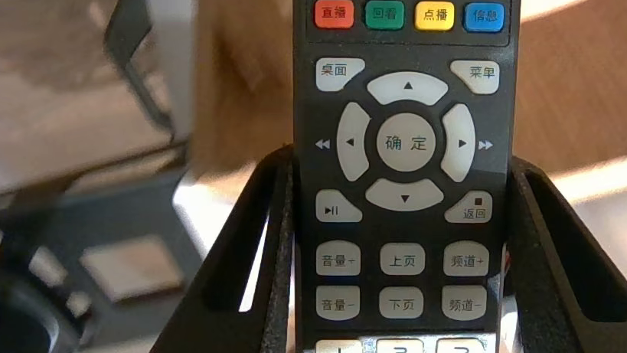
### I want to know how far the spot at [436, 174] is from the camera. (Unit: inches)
Approximately 4in.

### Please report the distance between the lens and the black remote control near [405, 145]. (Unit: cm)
Its depth is about 10cm.

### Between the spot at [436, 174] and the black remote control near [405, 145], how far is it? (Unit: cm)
approx 1cm

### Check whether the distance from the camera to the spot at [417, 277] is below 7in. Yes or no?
yes

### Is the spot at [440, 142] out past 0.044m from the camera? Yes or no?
yes

